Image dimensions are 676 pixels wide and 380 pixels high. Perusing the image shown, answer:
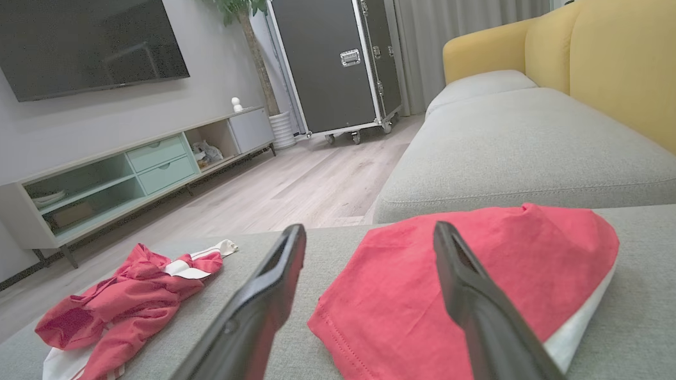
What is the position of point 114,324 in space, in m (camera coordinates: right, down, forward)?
(-0.222, 0.134, 0.321)

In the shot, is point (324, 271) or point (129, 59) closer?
point (324, 271)

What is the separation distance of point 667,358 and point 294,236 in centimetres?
24.3

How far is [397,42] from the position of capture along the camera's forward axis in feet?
11.071

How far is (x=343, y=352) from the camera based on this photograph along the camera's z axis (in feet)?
0.729

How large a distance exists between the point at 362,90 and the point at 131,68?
1.650 m

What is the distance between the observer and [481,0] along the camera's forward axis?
9.747 feet

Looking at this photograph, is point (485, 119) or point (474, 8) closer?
point (485, 119)

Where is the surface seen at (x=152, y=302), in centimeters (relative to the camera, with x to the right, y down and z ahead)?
(-19.6, 11.9, 34.2)

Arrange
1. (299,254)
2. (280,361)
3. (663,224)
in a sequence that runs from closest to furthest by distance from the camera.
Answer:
(299,254) → (280,361) → (663,224)

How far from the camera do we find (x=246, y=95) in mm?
3463

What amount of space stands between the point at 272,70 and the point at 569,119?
347.1 cm

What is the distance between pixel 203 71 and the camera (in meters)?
3.006

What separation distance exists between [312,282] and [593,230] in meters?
0.262

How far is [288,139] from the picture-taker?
350.2 centimetres

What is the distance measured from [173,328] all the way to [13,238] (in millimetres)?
2123

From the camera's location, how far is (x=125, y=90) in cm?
236.9

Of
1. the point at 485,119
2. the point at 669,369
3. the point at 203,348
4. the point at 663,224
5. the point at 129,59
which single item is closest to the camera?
the point at 203,348

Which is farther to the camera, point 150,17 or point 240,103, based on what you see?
point 240,103

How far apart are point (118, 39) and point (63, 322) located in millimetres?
2541

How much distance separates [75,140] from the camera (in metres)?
2.068

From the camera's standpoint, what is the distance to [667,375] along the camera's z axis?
0.156 m

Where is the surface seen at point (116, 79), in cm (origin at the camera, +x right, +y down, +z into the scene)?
(-146.8, -73.1, 223.3)
